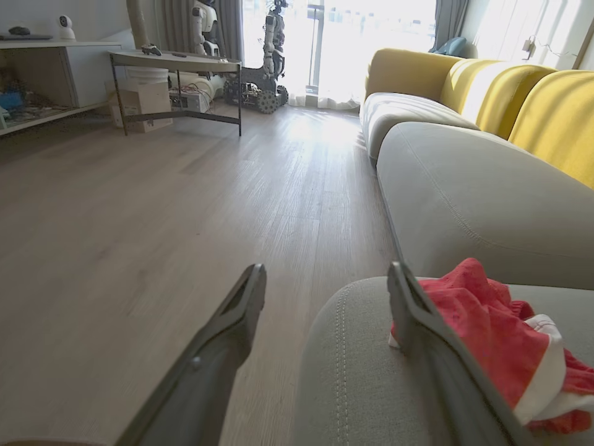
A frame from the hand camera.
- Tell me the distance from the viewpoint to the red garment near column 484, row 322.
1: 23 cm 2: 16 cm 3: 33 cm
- 1
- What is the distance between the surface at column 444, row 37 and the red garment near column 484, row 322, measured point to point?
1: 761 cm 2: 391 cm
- 2
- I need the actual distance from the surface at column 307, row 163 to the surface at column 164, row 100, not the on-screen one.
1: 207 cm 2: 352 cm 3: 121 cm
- 3
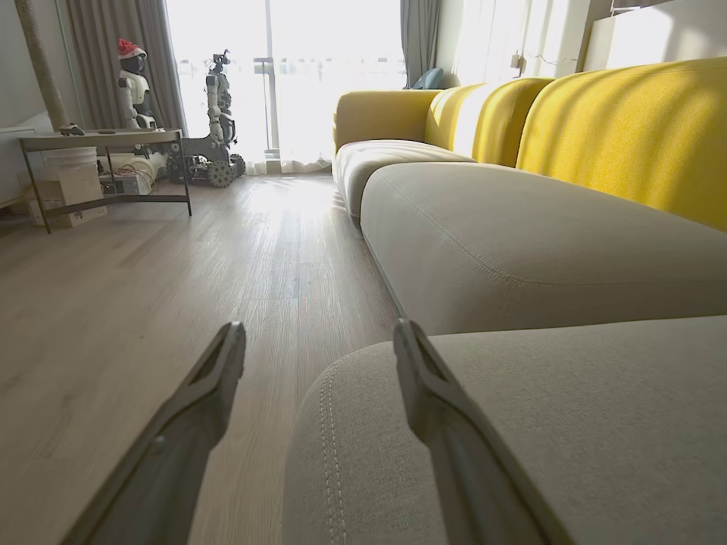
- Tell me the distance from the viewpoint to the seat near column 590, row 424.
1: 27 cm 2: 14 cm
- 1
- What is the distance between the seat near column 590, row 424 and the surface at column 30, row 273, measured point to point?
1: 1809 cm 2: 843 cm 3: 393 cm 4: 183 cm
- 4
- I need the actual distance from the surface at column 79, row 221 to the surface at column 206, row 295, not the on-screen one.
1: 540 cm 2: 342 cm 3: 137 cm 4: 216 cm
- 3
